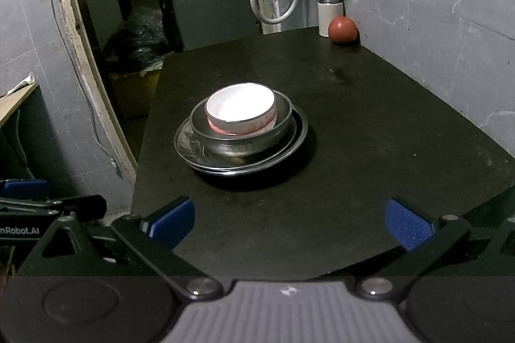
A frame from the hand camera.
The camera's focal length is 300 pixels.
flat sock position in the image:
Not found.
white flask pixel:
(329, 15)
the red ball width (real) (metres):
0.075
